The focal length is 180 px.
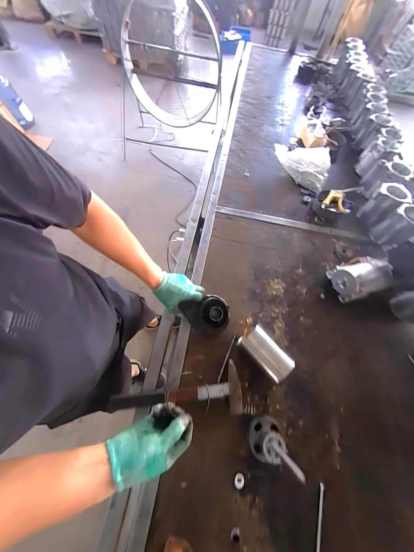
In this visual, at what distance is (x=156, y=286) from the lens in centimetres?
48.7

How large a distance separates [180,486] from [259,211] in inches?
34.99

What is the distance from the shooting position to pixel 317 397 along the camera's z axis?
1.689 ft

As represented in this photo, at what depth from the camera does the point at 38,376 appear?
0.703 feet

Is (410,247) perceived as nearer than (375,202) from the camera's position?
Yes

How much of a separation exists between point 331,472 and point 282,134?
139.5 centimetres

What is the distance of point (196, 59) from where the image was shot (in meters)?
1.457

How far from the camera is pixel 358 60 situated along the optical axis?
3.753ft

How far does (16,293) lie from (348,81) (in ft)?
6.139

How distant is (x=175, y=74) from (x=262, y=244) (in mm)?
1794

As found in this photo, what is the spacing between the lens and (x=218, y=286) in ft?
2.069

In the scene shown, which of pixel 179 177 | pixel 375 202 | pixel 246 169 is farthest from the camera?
pixel 179 177

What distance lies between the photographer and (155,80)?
1.632m

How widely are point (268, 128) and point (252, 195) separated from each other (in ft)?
1.754

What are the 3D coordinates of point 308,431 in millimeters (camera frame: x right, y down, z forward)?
(272, 414, 486)

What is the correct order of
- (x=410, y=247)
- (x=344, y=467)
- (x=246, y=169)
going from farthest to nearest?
(x=246, y=169) > (x=410, y=247) > (x=344, y=467)

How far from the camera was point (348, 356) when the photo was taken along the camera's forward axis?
0.564 metres

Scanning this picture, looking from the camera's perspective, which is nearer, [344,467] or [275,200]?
[344,467]

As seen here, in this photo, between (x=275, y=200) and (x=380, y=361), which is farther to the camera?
(x=275, y=200)

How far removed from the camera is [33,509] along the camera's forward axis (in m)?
0.239

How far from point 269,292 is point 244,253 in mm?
171

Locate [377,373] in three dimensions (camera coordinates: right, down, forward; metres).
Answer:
(0.530, 0.302, 0.565)

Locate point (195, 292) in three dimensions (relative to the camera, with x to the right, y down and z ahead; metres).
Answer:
(-0.033, 0.046, 0.514)
